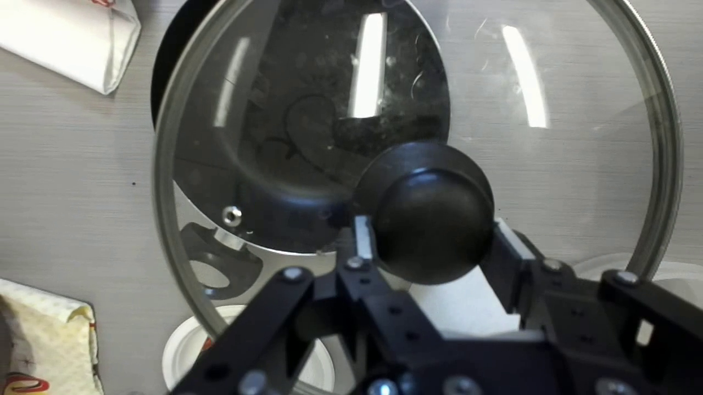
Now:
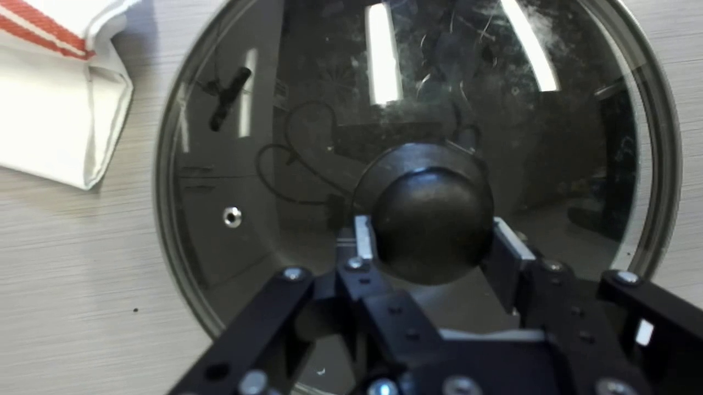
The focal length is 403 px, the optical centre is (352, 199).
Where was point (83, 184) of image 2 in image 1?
[103, 90]
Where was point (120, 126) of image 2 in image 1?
[130, 53]
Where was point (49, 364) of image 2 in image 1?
[76, 210]
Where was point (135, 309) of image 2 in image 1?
[133, 183]
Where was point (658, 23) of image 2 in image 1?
[532, 31]
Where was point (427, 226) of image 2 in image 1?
moved
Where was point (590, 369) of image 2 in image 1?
on the gripper
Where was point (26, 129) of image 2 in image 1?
[68, 47]
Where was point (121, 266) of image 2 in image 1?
[126, 152]
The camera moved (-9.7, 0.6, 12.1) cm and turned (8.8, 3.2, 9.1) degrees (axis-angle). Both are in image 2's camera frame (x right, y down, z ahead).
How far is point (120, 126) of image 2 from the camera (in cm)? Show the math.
Match in image 1: (130, 53)
Lens distortion: small
Without the rotation = (130, 53) rotated by (-8.8, -3.2, -9.1) degrees = (93, 154)
Parallax in y = 154 - 126 = 28 px
Pixels from centre = 154 - 199 = -45 px
Depth = (focal length * move down - pixels from centre * move ahead) / parallax = (403 * 0.6 - (-45) * 12.1) / 28 = (241.8 - (-544.5)) / 28 = 786.3 / 28 = 28.1 cm
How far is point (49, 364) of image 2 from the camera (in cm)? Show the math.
Match in image 1: (76, 210)
Lens distortion: small
Without the rotation = (76, 210) rotated by (-8.8, -3.2, -9.1) degrees = (45, 323)
Parallax in y = 323 - 364 = -41 px
Pixels from centre = 323 - 199 = 124 px
Depth = (focal length * move down - pixels from centre * move ahead) / parallax = (403 * 0.6 - 124 * 12.1) / (-41) = (241.8 - 1500.4) / (-41) = -1258.6 / (-41) = 30.7 cm
